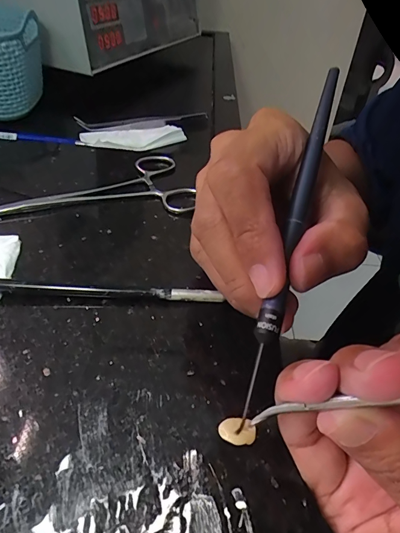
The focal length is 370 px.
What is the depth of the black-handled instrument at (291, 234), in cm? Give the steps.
Edges: (332, 68), (242, 428)
Physical size ≈ 14.4 cm
Size in the image = √((332 - 242)² + (428 - 68)²) = 371 px
Distance from the camera = focal length × physical size / size in the image = 370 × 14.4 / 371 = 14.4 cm
